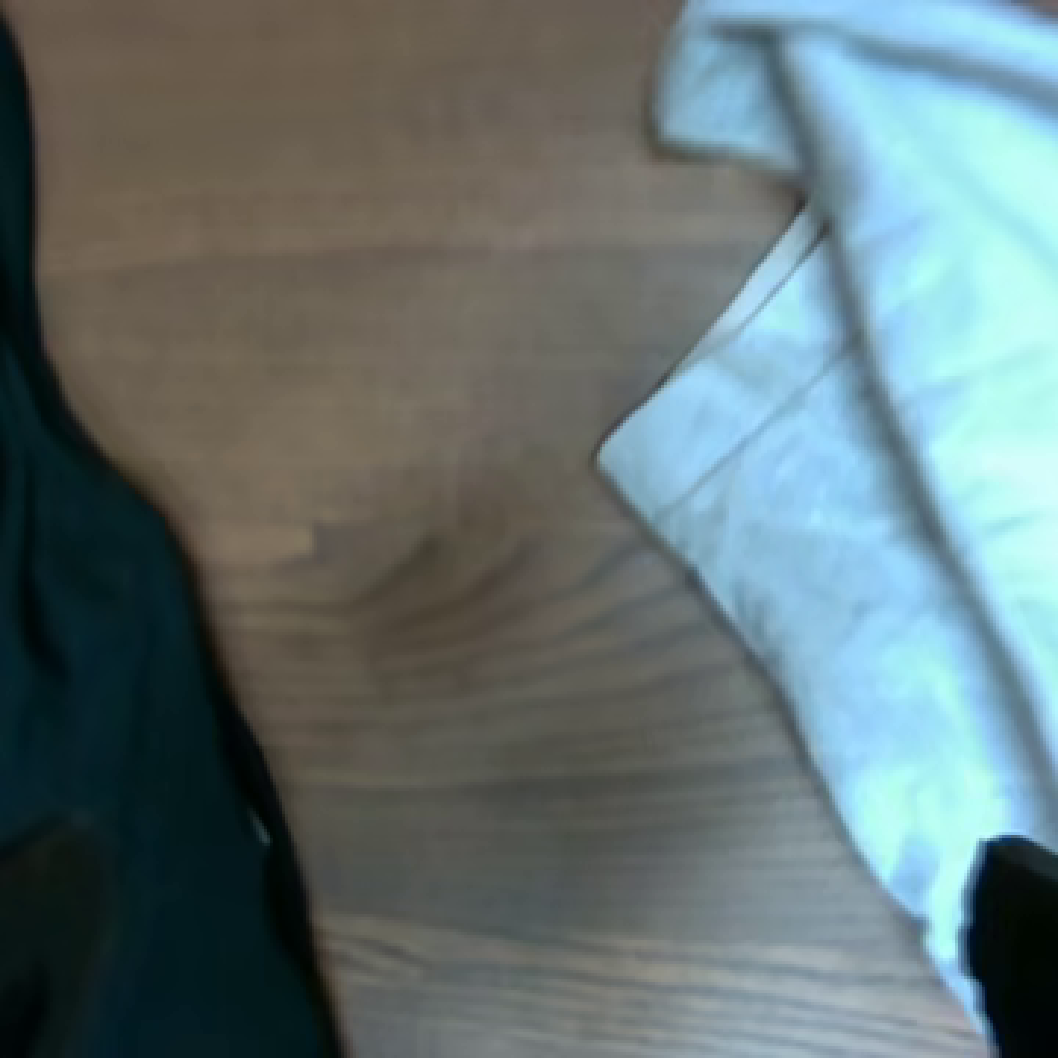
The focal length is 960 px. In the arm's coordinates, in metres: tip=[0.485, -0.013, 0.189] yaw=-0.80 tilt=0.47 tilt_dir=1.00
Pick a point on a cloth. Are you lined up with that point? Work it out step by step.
Cloth: at (1047, 459)
Spot straight below the gripper: (615, 648)
Offset right in the picture ≈ 0.124 m
Offset up in the picture ≈ 0.058 m
Picture right, in the arm's axes = (cos(yaw), sin(yaw)) = (cos(-0.80), sin(-0.80)) = (0.697, -0.717)
Picture up, in the arm's axes = (-sin(yaw), cos(yaw)) = (0.717, 0.697)
Move = offset right * picture right + offset up * picture up = 0.124 * (0.697, -0.717) + 0.058 * (0.717, 0.697) = (0.128, -0.048) m
Target = tip + move = (0.485, -0.013) + (0.128, -0.048) = (0.613, -0.061) m
Length of the move = sqrt(0.128^2 + (-0.048)^2) = 0.137 m
Lined up (within 0.02 m)? 0.137 >= 0.02, so no
